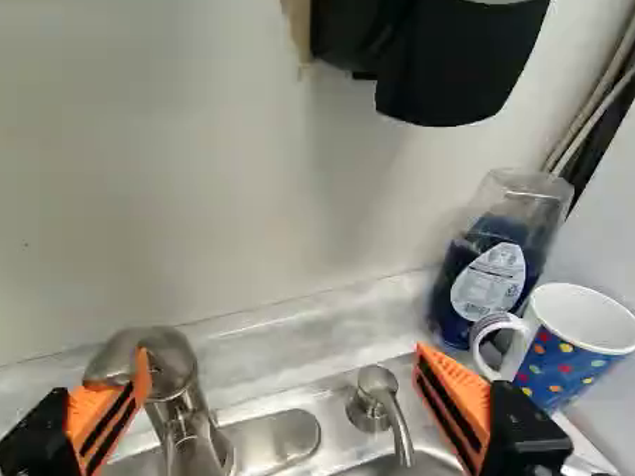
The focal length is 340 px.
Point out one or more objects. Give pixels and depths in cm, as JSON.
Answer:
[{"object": "mug", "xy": [561, 365], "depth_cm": 32.1}]

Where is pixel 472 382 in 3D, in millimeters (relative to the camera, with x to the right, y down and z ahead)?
(64, 60, 142)

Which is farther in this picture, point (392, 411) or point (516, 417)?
point (392, 411)

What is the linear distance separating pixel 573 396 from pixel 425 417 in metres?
0.142

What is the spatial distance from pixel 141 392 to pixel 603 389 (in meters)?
0.445

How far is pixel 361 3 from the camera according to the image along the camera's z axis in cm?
20.2

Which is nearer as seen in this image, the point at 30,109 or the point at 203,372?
the point at 30,109

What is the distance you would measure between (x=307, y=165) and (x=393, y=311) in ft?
0.749

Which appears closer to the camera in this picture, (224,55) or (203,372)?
(224,55)

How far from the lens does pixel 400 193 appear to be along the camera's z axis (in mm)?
364

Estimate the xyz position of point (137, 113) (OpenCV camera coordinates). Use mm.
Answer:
(-124, -85, 228)

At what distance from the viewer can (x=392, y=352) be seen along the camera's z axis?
0.453 m

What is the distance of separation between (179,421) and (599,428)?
43.2 cm

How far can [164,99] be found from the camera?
9.10 inches

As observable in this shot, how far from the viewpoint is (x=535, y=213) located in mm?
332

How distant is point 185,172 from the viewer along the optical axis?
0.262 meters

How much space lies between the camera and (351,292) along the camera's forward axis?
16.07 inches

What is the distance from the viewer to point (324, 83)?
10.79 inches
